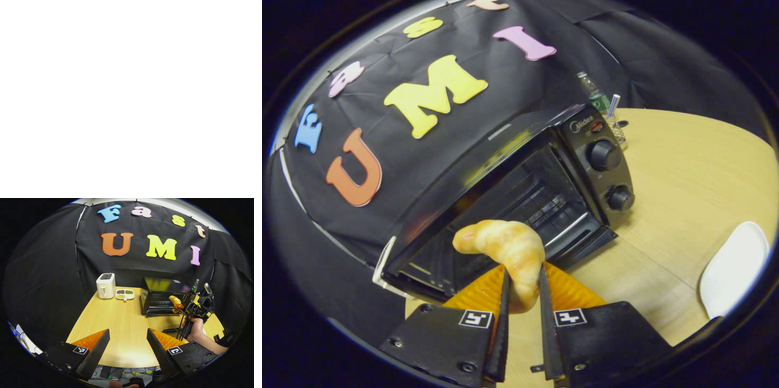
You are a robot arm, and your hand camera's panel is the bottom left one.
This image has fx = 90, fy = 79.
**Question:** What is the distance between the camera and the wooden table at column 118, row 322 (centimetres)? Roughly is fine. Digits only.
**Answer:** 43

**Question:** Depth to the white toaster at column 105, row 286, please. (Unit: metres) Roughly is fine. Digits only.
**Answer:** 0.56

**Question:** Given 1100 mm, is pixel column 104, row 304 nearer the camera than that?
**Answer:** yes

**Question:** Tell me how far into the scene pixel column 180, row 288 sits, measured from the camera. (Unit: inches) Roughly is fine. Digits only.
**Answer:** 17

